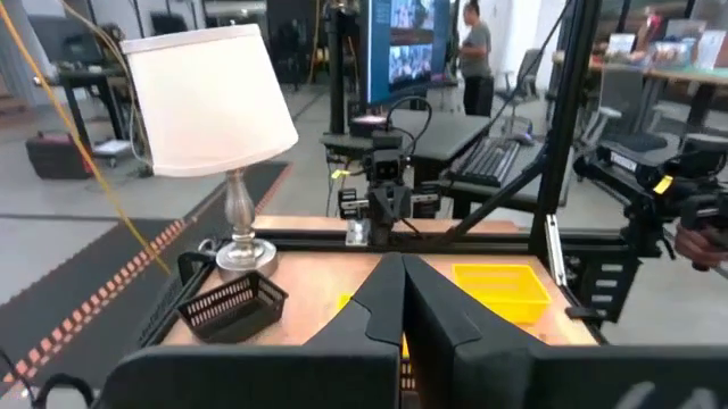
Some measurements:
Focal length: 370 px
Question: Pick the black basket at [229, 312] as your reference: is the yellow basket at [504, 285] to the left or to the right in the frame?
Answer: right

Question: Is the black basket at [229, 312] narrow enough for a 38 cm grip? (yes/no)
Answer: yes

